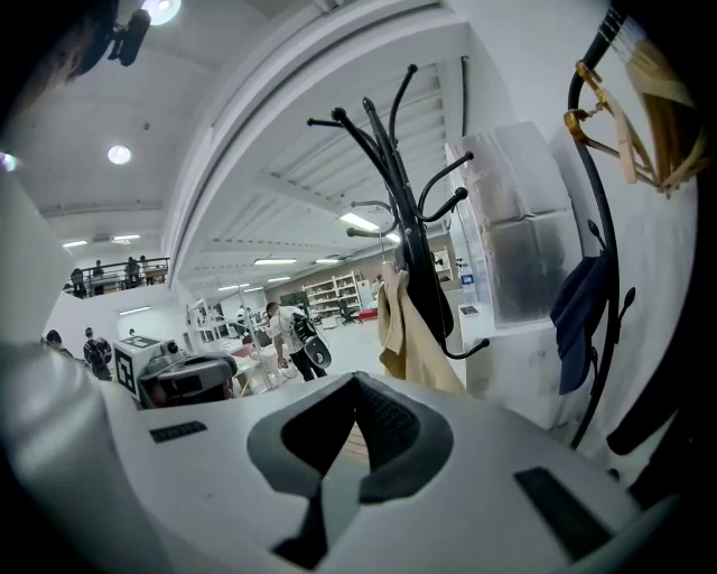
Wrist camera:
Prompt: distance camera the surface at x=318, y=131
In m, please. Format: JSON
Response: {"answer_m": 1.16}

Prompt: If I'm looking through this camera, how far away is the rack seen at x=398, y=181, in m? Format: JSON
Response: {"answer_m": 0.33}

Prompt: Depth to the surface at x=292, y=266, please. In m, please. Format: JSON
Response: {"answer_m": 4.81}

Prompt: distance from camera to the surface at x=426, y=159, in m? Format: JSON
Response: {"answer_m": 1.84}

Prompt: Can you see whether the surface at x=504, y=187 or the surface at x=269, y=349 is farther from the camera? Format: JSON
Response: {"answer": "surface at x=269, y=349"}

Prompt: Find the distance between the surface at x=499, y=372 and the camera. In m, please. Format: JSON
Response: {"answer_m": 0.43}

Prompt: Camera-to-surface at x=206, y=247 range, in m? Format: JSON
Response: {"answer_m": 2.40}

